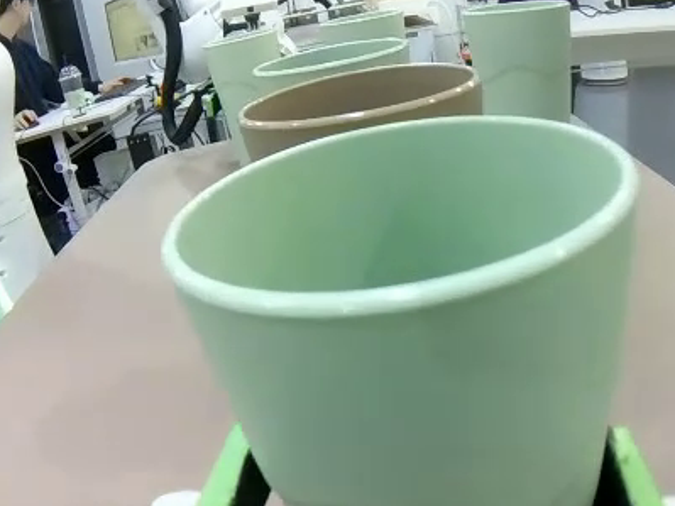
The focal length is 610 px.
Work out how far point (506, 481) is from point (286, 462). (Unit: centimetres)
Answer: 3.0 cm.
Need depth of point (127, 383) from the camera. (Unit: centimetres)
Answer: 36.7 cm.
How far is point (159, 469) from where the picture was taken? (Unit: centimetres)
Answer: 29.0 cm.
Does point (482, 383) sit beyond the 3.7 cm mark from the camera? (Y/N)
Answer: Y.
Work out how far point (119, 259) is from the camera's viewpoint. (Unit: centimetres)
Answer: 56.1 cm.
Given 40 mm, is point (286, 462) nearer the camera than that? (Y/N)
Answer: N.
